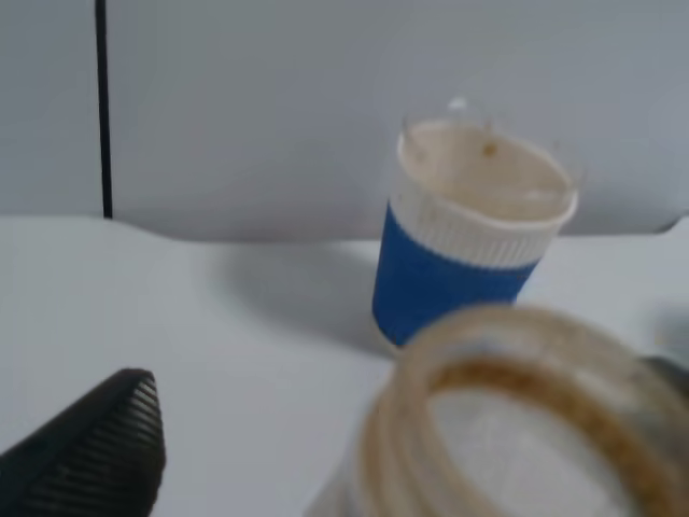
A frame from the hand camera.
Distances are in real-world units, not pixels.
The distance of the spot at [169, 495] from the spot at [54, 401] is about 6.3 centimeters.
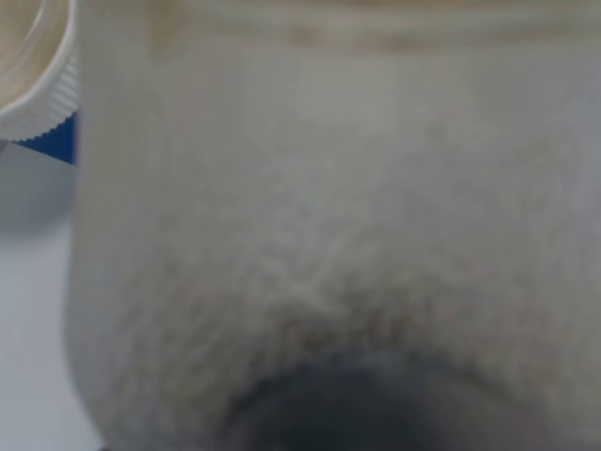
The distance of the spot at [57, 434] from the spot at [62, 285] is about 6.8 centimeters.
